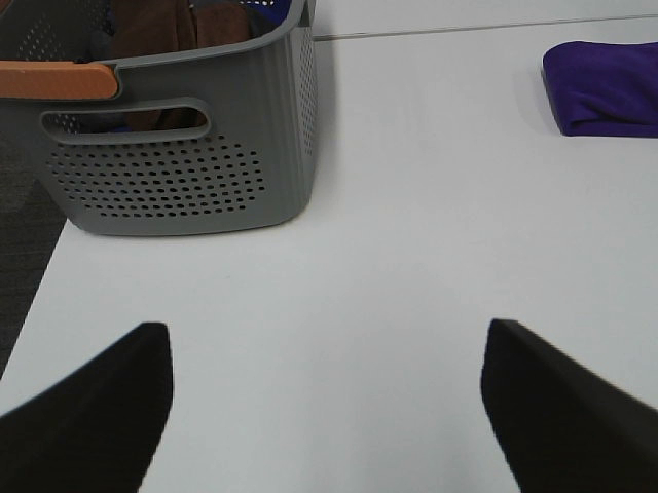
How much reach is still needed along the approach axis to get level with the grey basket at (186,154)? roughly 29 cm
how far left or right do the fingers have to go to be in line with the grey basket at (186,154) left by 10 cm
